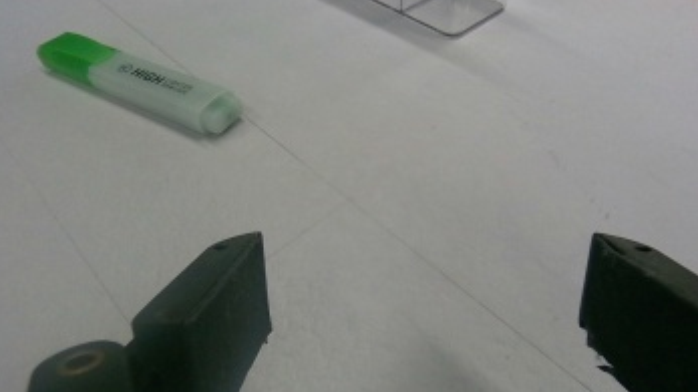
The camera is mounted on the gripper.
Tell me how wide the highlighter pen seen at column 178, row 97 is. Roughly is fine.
2 centimeters

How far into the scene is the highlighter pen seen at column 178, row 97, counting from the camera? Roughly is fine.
20 centimeters

